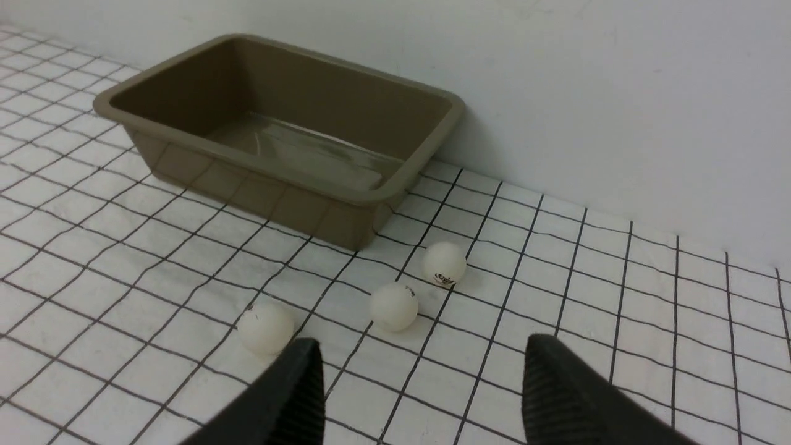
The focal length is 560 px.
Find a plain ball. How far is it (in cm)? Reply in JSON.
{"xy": [393, 300], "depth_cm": 41.0}
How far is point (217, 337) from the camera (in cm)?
40.0
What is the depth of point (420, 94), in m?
0.549
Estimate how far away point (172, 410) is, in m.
0.365
